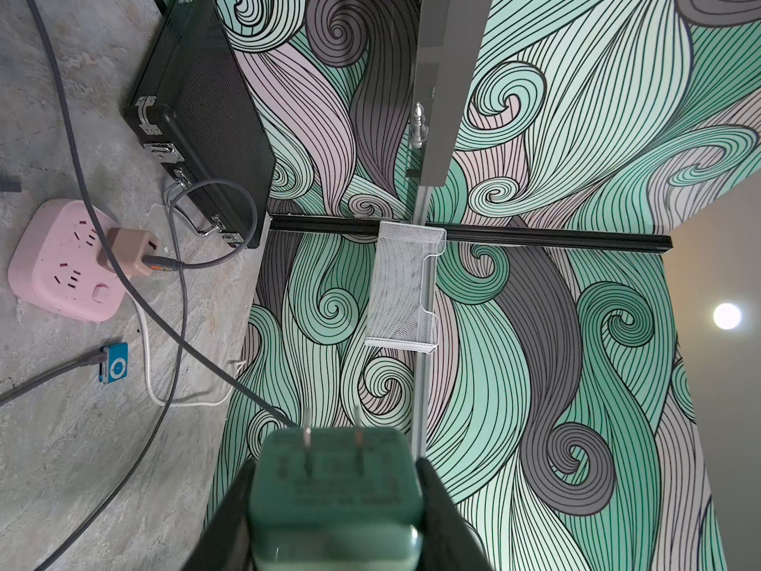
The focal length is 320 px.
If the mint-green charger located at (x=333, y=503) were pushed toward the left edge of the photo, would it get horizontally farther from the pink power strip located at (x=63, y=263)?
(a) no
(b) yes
a
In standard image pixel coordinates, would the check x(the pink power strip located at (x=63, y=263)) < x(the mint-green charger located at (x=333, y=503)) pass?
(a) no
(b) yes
b
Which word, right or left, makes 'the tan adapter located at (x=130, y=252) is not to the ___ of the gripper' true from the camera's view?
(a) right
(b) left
a
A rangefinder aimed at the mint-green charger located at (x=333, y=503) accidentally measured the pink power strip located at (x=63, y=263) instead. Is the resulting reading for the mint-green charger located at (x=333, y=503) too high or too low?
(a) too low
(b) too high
b
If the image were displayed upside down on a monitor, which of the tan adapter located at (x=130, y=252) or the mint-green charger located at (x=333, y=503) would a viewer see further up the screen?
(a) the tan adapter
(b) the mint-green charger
b
